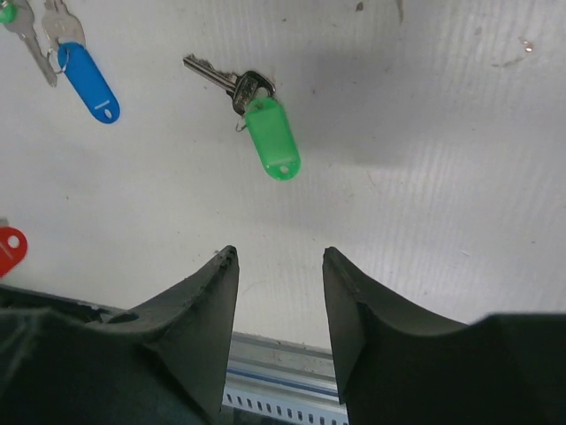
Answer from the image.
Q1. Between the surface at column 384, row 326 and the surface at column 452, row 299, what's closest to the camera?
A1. the surface at column 384, row 326

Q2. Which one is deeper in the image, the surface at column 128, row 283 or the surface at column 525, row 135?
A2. the surface at column 128, row 283

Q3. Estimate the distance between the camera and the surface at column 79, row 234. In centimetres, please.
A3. 28.6 cm

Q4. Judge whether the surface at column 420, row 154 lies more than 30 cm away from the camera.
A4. no

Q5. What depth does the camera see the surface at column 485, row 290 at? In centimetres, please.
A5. 20.6 cm

